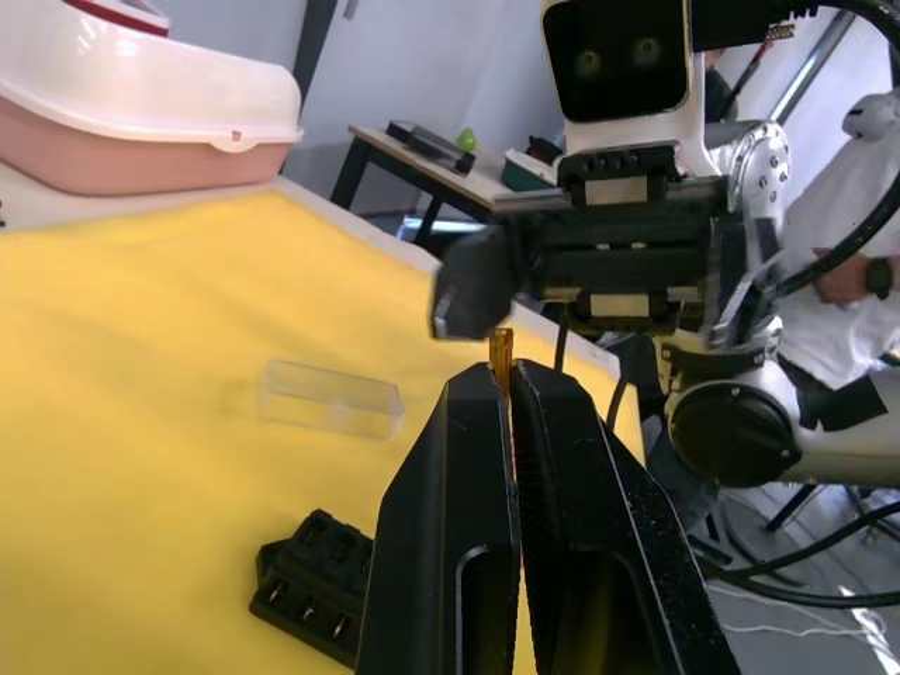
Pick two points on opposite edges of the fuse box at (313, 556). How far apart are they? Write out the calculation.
Real size: about 5.2 cm
Endpoints: (301, 640), (321, 511)
Size in pixels = sqrt((321 - 301)^2 + (640 - 511)^2) = 131 px
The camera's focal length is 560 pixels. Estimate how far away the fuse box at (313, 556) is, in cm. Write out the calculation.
Distance from the camera = focal length * real size / size in pixels = 560 * 5.2 / 131 = 22.2 cm
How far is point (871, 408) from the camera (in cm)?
32.1
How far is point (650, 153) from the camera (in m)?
0.164
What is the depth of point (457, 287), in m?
0.171
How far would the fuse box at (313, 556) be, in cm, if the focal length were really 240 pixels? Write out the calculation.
Distance from the camera = focal length * real size / size in pixels = 240 * 5.2 / 131 = 9.5 cm
